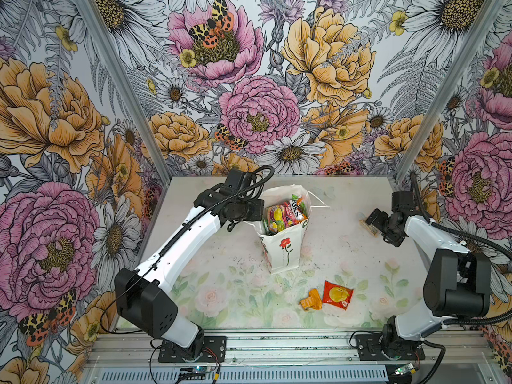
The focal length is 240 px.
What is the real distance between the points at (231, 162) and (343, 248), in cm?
65.9
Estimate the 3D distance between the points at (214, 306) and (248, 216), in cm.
36.9
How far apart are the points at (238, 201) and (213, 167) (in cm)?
64.7
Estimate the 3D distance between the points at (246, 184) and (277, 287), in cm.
44.9
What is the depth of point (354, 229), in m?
1.062
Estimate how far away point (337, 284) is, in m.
0.883
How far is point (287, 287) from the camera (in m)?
0.880
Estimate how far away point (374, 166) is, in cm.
124.0
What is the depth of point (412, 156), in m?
1.156
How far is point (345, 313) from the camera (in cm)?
82.3
